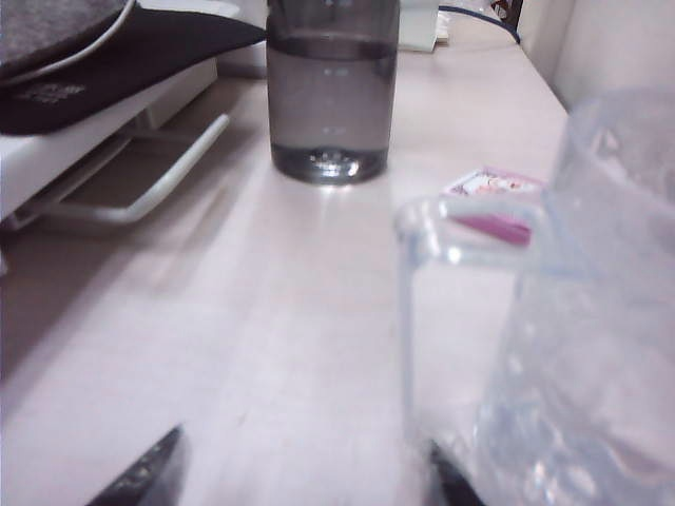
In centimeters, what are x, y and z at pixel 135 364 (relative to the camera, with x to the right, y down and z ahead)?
(-7.0, 3.7, 16.1)

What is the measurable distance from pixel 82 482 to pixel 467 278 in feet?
0.505

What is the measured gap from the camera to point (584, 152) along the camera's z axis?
12.18 inches

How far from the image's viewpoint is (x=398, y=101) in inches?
15.31

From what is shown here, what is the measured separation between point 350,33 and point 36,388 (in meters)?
0.194

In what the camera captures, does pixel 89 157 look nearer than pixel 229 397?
No

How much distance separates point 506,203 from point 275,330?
139mm

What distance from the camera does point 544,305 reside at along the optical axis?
0.623 ft

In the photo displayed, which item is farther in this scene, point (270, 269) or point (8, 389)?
point (270, 269)

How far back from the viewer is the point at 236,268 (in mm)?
204

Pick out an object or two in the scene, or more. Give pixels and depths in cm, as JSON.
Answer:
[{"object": "pink booklet", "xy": [490, 192], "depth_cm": 25.5}]

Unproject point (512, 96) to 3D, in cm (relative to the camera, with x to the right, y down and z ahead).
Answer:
(14.2, -13.5, 41.2)

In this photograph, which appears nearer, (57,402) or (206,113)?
(57,402)

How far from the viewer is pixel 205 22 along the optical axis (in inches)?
11.71

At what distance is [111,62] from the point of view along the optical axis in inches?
8.73

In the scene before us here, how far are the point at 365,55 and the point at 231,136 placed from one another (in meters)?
0.119

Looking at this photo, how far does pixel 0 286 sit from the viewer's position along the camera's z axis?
18.8 cm

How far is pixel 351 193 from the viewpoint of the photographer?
0.861 feet
